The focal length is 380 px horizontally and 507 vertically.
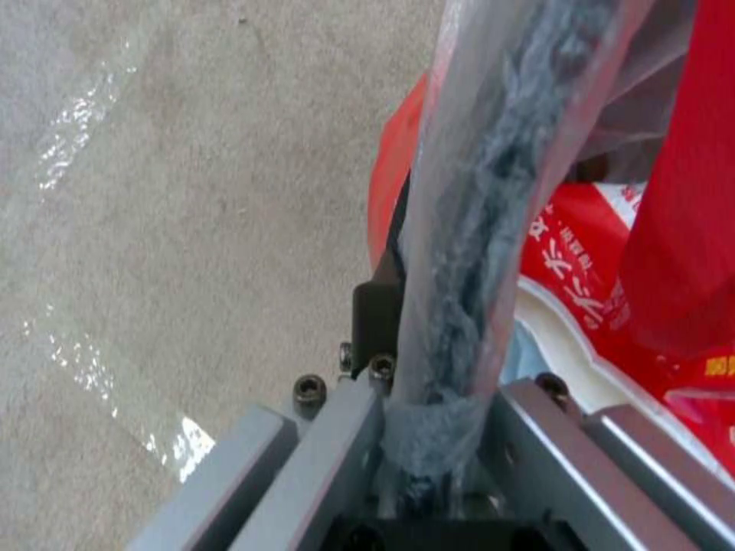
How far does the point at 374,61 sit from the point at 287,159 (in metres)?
0.146

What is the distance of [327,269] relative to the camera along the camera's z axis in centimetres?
43.4

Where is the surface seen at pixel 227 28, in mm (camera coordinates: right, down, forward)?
(-171, -228, 457)

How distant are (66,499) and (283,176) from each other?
0.343 meters

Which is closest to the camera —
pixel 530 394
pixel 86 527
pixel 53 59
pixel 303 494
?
pixel 303 494

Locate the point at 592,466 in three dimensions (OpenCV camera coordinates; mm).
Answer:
(44, 28, 71)

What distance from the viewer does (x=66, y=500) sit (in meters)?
0.382

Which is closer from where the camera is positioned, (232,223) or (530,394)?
(530,394)

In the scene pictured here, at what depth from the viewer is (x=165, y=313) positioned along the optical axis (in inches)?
16.32

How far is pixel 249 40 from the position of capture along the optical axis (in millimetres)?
460

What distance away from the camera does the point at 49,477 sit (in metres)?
0.384

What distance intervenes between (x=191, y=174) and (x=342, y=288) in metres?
0.205

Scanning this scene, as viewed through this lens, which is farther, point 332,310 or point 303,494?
point 332,310

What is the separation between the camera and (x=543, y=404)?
3.42 inches

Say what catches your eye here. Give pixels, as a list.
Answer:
- red-and-white packet (583, 268)

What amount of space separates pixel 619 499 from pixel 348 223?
0.392m

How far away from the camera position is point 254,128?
449 millimetres

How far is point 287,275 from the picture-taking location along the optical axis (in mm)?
430
